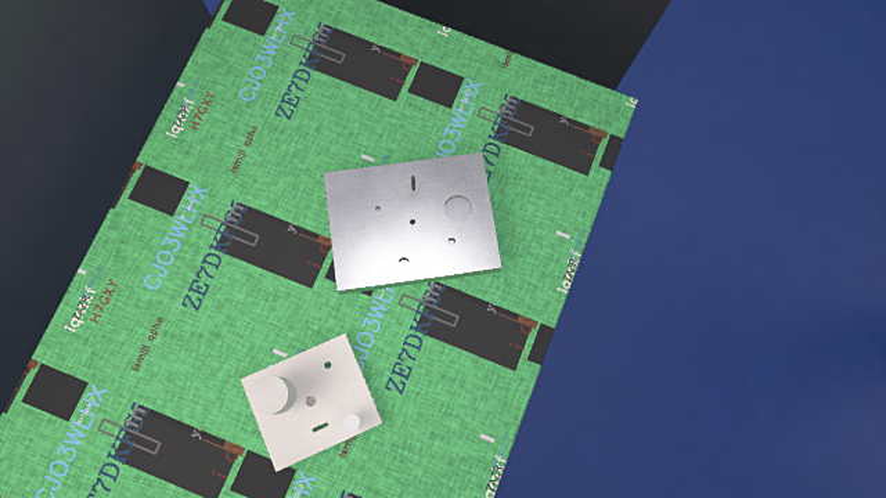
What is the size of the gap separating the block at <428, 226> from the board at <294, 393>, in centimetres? 5.0
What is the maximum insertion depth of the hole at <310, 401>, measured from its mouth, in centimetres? 1.1
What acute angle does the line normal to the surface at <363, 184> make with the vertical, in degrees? 0
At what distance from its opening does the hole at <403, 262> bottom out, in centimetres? 2.0
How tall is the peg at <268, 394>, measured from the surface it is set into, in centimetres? 5.6
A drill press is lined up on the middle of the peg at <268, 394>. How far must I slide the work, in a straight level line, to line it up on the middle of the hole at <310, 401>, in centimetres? 3.9
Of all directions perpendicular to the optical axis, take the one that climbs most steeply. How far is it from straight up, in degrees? 77
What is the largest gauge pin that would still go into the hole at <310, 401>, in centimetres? 1.2
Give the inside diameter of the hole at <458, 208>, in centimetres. 3.5
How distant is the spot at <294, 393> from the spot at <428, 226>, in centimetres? 25.5
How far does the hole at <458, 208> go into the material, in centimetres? 1.1
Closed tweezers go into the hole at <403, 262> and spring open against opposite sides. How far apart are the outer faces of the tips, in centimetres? 1.4
